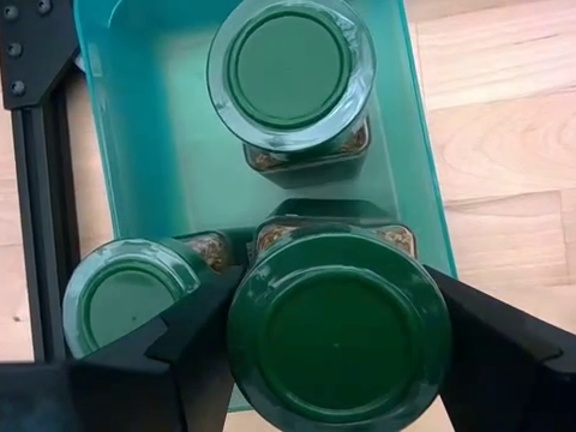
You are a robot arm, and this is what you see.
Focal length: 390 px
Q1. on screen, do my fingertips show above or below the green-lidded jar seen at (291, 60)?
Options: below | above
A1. below

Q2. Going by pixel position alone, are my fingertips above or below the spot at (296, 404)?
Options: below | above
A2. above

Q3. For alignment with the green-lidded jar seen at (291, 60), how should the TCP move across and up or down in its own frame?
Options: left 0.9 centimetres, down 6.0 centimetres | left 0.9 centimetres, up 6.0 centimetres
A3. left 0.9 centimetres, up 6.0 centimetres

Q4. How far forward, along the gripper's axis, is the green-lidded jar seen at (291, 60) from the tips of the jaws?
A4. 0.9 centimetres.

